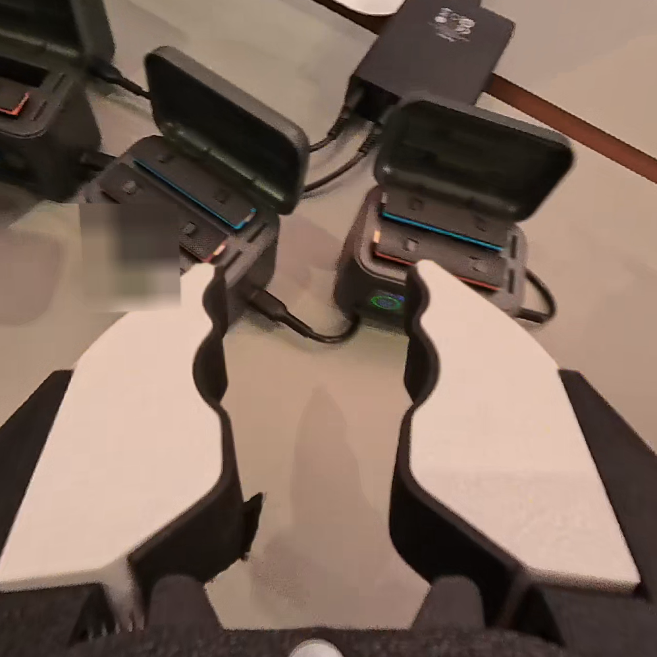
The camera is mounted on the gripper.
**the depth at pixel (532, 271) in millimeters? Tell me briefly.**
Around 292 mm.

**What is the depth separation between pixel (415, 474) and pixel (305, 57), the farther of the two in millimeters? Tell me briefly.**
by 248 mm

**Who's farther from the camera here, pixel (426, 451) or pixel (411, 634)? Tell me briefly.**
Pixel (426, 451) is further.

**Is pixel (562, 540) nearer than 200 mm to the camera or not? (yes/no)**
yes

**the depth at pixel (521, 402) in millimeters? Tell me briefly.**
The camera is 87 mm from pixel (521, 402).

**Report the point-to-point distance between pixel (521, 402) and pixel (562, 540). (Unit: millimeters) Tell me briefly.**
I get 24 mm.

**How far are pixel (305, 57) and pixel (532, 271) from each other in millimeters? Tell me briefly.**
Estimated: 190 mm.

